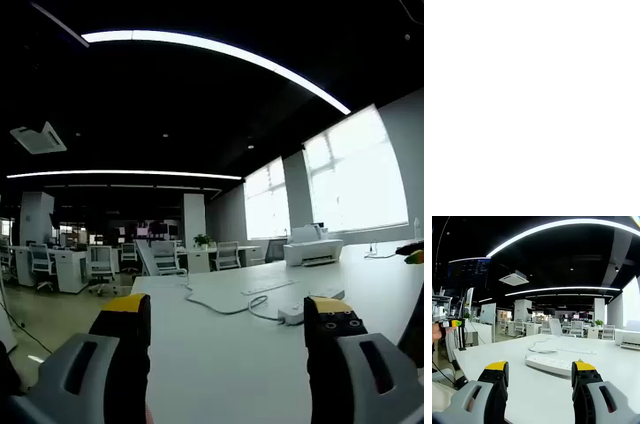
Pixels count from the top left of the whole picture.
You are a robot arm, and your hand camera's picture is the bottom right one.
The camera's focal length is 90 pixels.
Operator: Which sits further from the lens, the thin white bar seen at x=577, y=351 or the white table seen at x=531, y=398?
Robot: In terms of distance to the camera, between the white table seen at x=531, y=398 and the thin white bar seen at x=577, y=351 the larger belongs to the thin white bar.
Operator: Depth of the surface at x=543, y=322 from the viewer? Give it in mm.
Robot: From the viewpoint of this photo, the surface at x=543, y=322 is 3640 mm away.
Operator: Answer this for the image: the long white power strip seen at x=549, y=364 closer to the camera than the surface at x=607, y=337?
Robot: Yes
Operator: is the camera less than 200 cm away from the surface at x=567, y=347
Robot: Yes
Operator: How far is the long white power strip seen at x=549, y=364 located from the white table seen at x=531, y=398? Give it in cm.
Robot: The actual distance between the long white power strip seen at x=549, y=364 and the white table seen at x=531, y=398 is close to 16.3 cm.
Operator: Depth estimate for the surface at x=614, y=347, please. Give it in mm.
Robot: Relative to the camera, the surface at x=614, y=347 sits at a depth of 575 mm.
